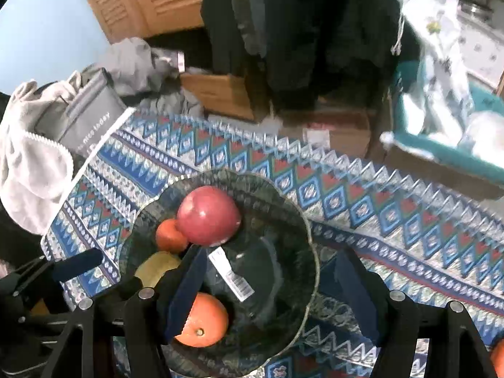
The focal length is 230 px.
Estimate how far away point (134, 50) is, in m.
0.543
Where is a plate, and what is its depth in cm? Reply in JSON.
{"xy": [272, 252], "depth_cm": 25.4}
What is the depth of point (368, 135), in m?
0.572
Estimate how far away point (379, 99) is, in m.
0.531
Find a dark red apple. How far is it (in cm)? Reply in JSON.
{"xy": [209, 217], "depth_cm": 23.2}
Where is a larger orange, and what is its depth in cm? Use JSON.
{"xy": [207, 323], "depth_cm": 18.3}
